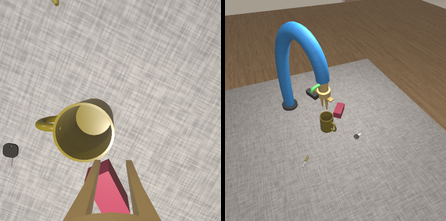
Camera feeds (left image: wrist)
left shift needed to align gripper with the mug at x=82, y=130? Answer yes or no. Yes
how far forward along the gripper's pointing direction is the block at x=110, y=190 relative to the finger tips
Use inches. 3.1 inches
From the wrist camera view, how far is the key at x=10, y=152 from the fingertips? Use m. 0.221 meters
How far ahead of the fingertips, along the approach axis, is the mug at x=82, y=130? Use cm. 11.0 centimeters
